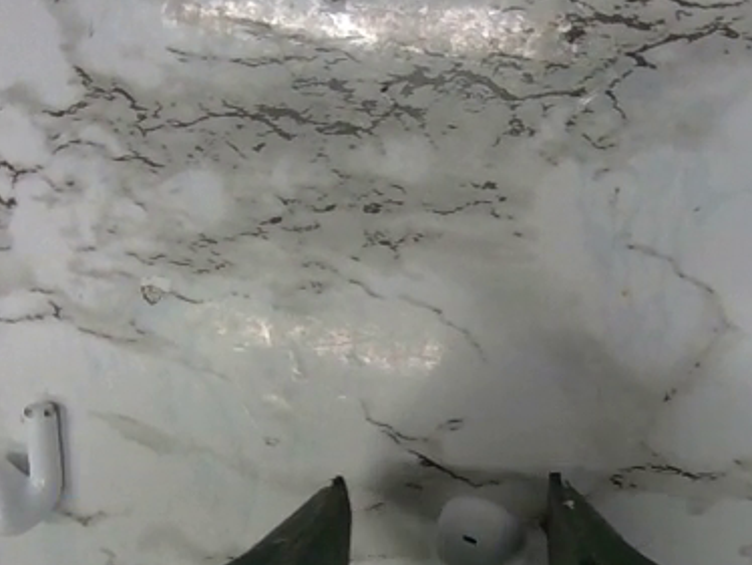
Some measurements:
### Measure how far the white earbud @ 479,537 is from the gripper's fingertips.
0.4 inches

